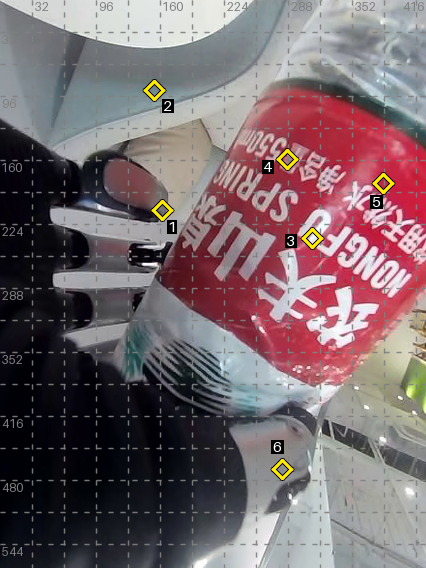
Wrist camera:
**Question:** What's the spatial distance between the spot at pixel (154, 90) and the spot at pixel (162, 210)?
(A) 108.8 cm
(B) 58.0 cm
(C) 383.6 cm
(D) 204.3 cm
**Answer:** B

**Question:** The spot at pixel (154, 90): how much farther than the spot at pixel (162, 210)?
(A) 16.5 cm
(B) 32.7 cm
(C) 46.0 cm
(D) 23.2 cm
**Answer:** C

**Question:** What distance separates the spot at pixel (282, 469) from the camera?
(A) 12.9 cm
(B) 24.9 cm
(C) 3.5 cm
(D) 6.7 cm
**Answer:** D

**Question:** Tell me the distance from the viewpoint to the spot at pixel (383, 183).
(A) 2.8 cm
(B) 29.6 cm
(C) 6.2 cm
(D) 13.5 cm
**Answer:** C

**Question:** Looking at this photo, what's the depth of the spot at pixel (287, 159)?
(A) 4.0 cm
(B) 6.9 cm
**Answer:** B

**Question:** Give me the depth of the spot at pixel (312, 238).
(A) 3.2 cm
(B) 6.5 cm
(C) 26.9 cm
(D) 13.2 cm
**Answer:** B

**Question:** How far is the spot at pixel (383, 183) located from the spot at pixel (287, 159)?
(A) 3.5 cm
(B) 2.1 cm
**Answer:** B

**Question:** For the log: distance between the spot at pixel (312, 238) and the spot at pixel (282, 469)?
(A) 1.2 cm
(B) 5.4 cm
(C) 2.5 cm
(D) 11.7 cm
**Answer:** B

